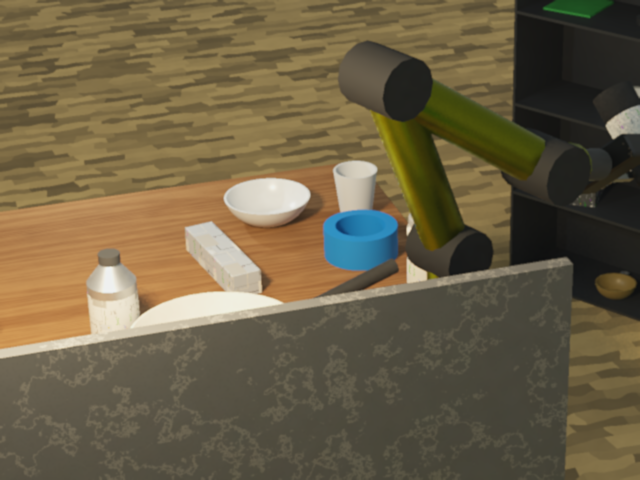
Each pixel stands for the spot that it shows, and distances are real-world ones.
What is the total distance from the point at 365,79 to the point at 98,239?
0.793m

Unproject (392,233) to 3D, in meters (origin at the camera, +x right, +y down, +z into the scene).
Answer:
(0.108, -0.010, 2.532)

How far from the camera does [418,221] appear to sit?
2.135 m

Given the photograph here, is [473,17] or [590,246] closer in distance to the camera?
[590,246]

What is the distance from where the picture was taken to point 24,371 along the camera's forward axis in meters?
1.922

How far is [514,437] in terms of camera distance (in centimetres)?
215.6

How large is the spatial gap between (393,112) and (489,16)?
3540mm

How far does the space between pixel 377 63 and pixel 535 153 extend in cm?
24.7

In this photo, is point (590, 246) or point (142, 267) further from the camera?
point (590, 246)

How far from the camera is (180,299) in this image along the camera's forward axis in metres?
2.372

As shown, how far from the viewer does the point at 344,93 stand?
2.037 metres

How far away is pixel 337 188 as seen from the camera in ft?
8.750

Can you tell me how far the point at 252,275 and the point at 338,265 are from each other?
0.151 meters

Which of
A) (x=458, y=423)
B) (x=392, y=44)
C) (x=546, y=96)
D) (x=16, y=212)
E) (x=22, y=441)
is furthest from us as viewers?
(x=392, y=44)

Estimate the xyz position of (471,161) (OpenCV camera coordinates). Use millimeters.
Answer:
(393, -204, 4422)

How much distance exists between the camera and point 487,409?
2.126 m

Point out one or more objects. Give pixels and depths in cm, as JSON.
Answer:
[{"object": "cup", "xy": [355, 185], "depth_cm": 264.2}, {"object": "bottle", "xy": [112, 294], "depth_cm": 228.8}]

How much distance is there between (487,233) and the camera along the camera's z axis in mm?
4038
